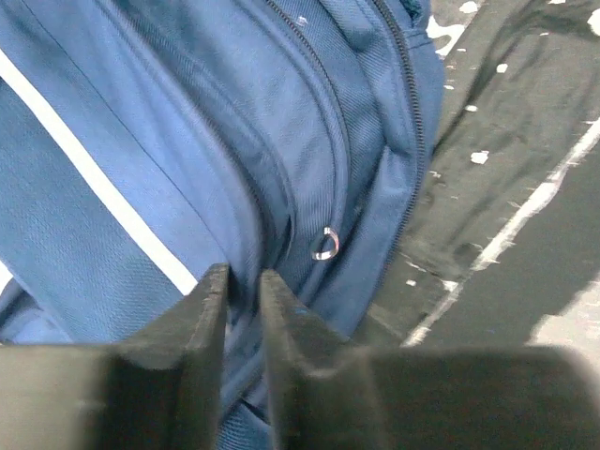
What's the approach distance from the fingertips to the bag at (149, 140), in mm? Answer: 62
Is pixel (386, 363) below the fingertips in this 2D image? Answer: yes
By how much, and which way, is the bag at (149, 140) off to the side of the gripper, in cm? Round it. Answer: 4 to the left
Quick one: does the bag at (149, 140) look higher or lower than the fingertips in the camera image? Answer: higher
